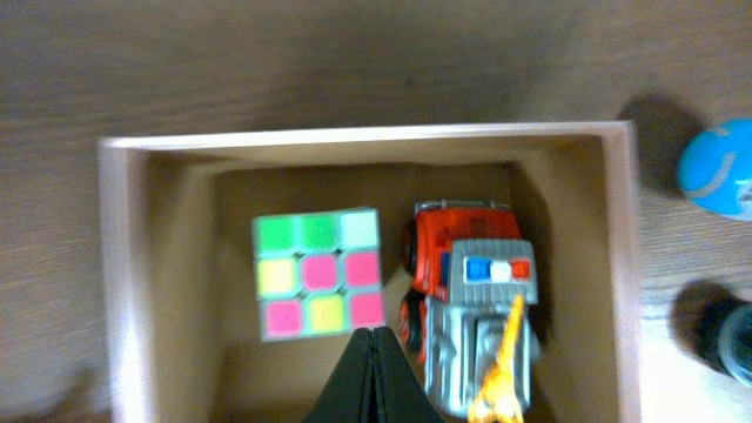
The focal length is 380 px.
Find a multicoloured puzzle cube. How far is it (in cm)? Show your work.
Location: (314, 247)
Endpoints: (256, 279), (380, 269)
Size in pixels = √((380 − 256)² + (279 − 269)²) = 124 px
True size ≈ 5.7 cm
Distance from the camera = focal length × true size ÷ size in pixels = 380 × 5.7 ÷ 124 = 17.5 cm
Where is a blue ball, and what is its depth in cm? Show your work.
Location: (713, 172)
Endpoints: (714, 128), (714, 212)
Size in pixels = 212 − 128 = 84 px
True size ≈ 4.9 cm
Distance from the camera = focal length × true size ÷ size in pixels = 380 × 4.9 ÷ 84 = 22.2 cm
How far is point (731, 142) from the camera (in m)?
0.213
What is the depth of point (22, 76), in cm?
22.4
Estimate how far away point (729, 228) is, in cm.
26.1
